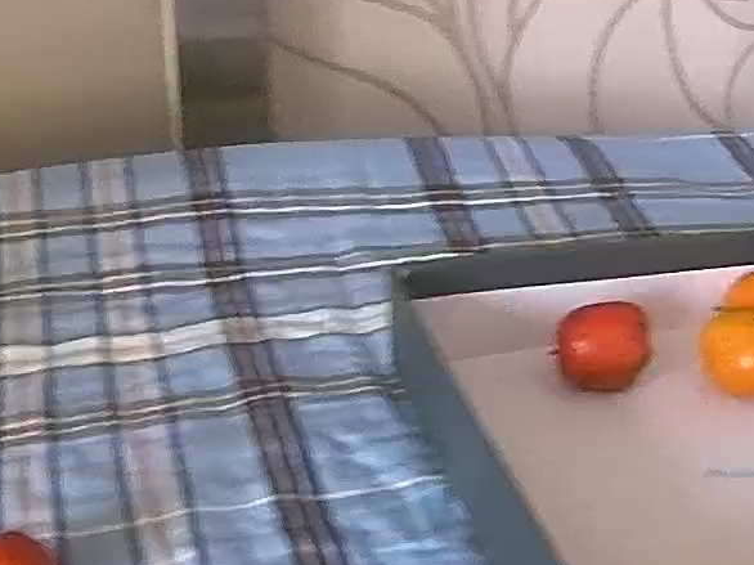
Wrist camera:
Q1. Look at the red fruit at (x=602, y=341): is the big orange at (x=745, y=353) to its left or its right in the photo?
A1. right

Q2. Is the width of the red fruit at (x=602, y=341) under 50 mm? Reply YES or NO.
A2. YES

